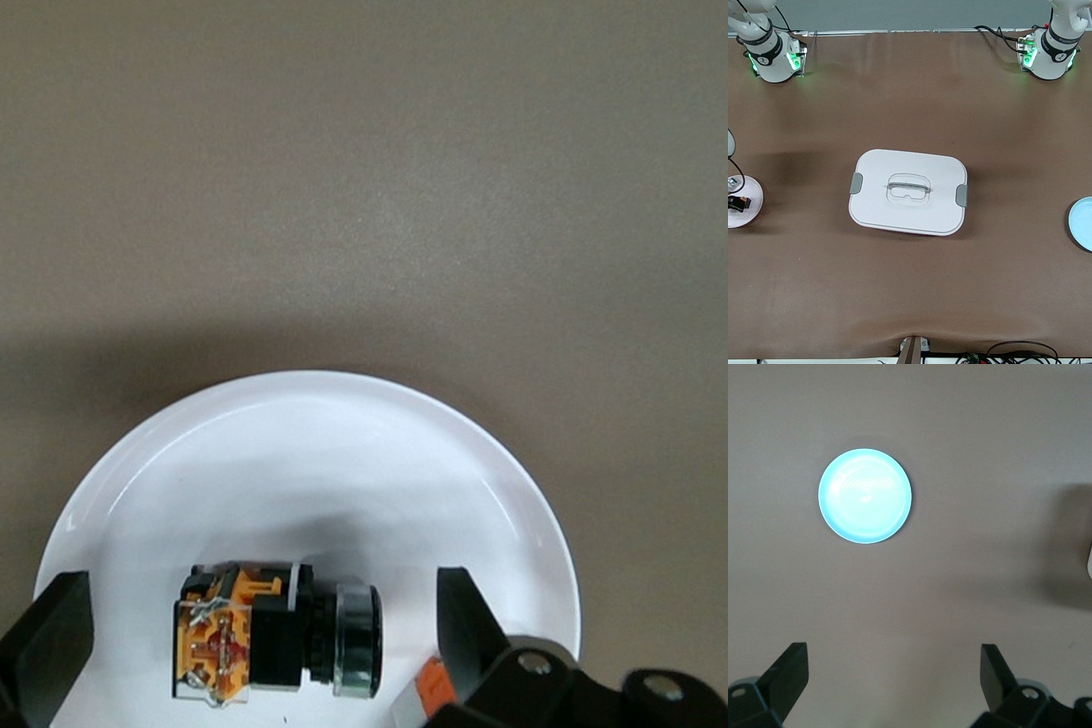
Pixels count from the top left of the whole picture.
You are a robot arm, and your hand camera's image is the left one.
Input: to point at the orange switch near (268, 630) how must the gripper move in left right and up down
(Unit: centimetres)
Output: right 0.1 centimeters / down 2.6 centimeters
Input: how far ahead of the gripper tips is the orange switch near (268, 630) along its axis
(Unit: centimetres)
Output: 1.7 centimeters
